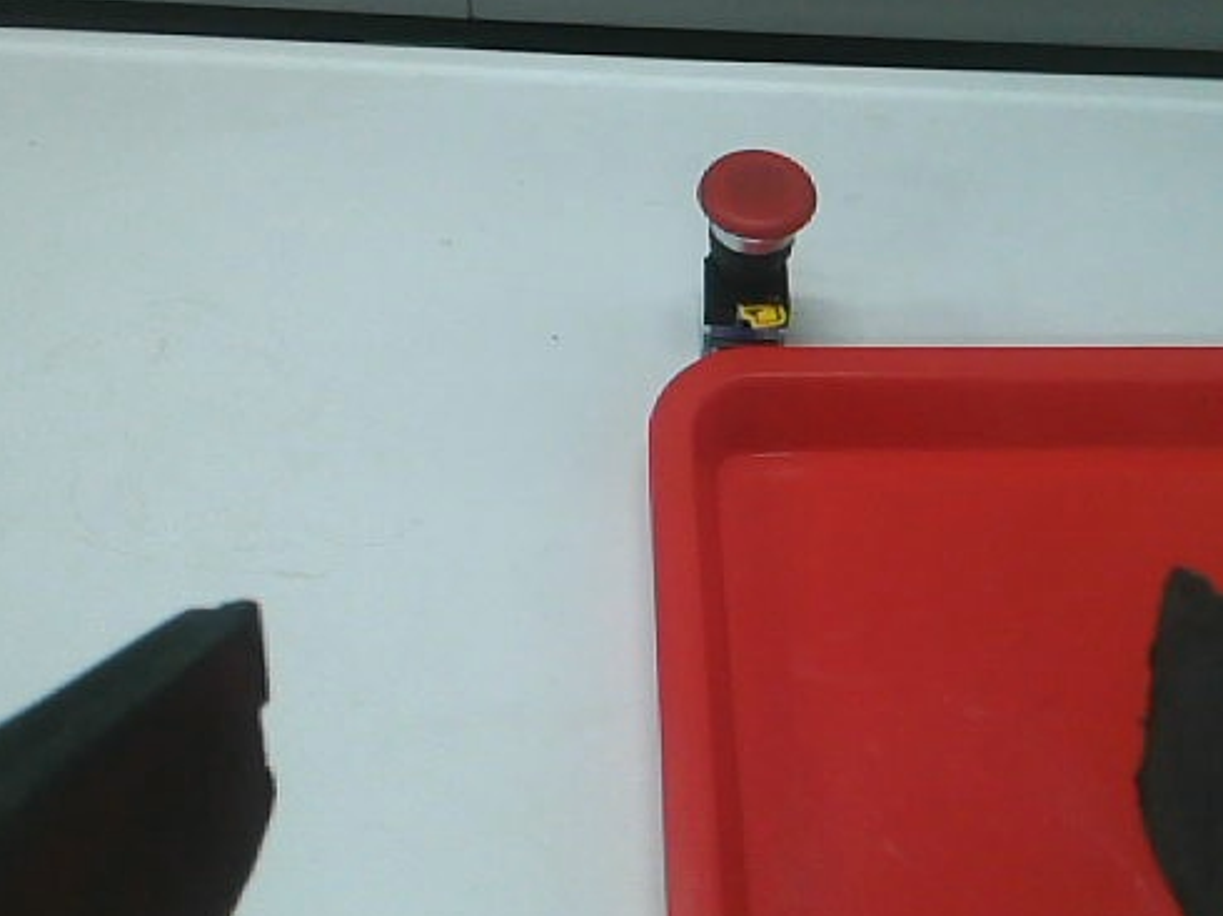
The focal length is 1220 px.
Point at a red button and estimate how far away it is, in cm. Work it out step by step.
Location: (757, 195)
Edges: (700, 195), (814, 195)
Span in the image = 814 − 700 = 114 px
Actual span ≈ 3.7 cm
Depth = focal length × actual span ÷ span in the image = 1220 × 3.7 ÷ 114 = 39.6 cm
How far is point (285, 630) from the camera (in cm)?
37.1
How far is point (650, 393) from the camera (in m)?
0.436
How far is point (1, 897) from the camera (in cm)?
6.8
